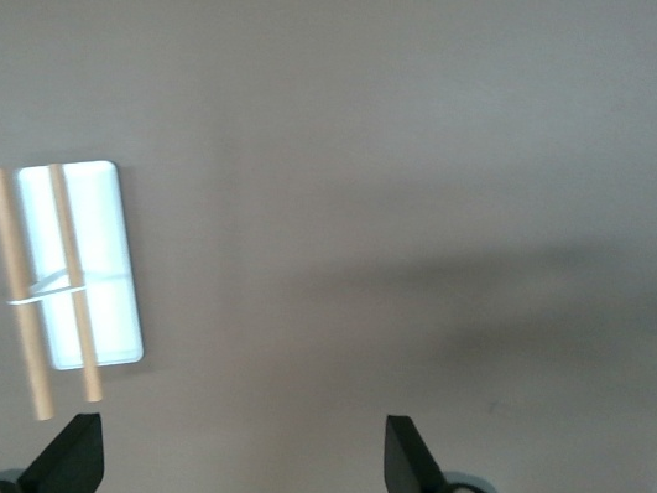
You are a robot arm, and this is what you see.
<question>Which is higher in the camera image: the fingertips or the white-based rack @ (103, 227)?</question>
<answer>In the camera image, the white-based rack @ (103, 227) appears higher than the fingertips.</answer>
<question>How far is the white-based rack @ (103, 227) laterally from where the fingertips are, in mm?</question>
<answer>185 millimeters to the left, approximately.</answer>
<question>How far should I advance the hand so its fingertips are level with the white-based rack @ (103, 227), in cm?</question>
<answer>The white-based rack @ (103, 227): 38.9 centimeters.</answer>
